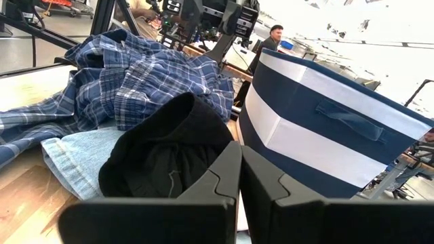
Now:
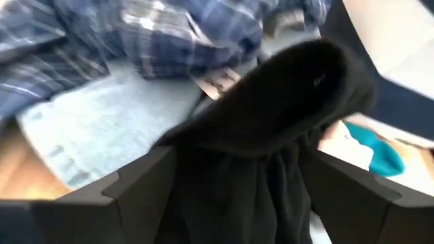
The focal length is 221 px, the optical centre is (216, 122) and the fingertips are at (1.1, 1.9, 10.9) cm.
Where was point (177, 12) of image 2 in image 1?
[140, 92]
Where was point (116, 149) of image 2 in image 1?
[95, 156]
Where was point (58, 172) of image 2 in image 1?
[57, 164]
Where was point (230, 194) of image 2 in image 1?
[153, 164]
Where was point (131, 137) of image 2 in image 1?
[105, 152]
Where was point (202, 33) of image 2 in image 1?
[149, 100]
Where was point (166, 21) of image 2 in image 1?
[134, 94]
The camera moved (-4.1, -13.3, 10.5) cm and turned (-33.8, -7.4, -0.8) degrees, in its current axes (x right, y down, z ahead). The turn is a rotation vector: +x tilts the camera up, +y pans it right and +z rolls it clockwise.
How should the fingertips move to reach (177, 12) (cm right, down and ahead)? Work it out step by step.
Same point in image 1: (140, 92)
Lens distortion: small
Corrected for the turn = (140, 92) rotated by (33.8, 7.4, 0.8) degrees = (155, -70)
Shift in y = -70 − 12 = -82 px
Pixels from centre = -70 − 122 = -192 px
Depth = (focal length × move down − pixels from centre × move ahead) ÷ shift = (221 × (-13.3) − (-192) × 10.5) ÷ (-82) = (-2939.3 − (-2016)) ÷ (-82) = -923.3 ÷ (-82) = 11.3 cm
Right of the camera = (x − centre x) × depth ÷ focal length = (177 − 216) × 11.3 ÷ 221 = -2.0 cm
Down from the camera = (y − centre y) × depth ÷ focal length = (12 − 122) × 11.3 ÷ 221 = -5.6 cm
Offset = (right, down, depth) − fingertips = (-2.0, -5.6, 11.3) − (1.1, 1.9, 10.9) = (-3.1, -7.5, 0.4) cm
Between the fingers? no
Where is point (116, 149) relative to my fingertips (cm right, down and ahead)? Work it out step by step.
Same point in image 1: (95, 156)
Lens distortion: small
Corrected for the turn = (95, 156) rotated by (33.8, 7.4, 0.8) degrees = (122, 19)
Shift in y = 19 − 149 = -130 px
Pixels from centre = 19 − 122 = -103 px
Depth = (focal length × move down − pixels from centre × move ahead) ÷ shift = (221 × (-13.3) − (-103) × 10.5) ÷ (-130) = (-2939.3 − (-1081.5)) ÷ (-130) = -1857.8 ÷ (-130) = 14.3 cm
Right of the camera = (x − centre x) × depth ÷ focal length = (116 − 216) × 14.3 ÷ 221 = -6.5 cm
Down from the camera = (y − centre y) × depth ÷ focal length = (149 − 122) × 14.3 ÷ 221 = 1.7 cm
Offset = (right, down, depth) − fingertips = (-6.5, 1.7, 14.3) − (1.1, 1.9, 10.9) = (-7.6, -0.2, 3.4) cm
Between the fingers? no
